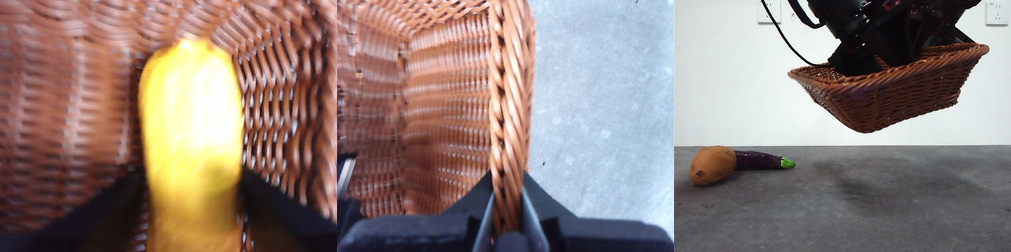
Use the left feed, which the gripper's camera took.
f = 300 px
What side-to-side motion aligns the claw with the basket near (x=54, y=87)? Measure in millimeters.
=> 62 millimetres left.
I need the distance from the fingertips to the yellow corn cob near (x=192, y=146). Measure in millimeters.
=> Approx. 26 millimetres.
What's the end-effector-frame vertical offset between the gripper's line and the basket near (x=54, y=87)? Measure in millimeters.
=> 35 millimetres up.
What's the range from the camera to the basket near (x=54, y=87)? Measure in millimeters.
=> Approx. 138 millimetres.
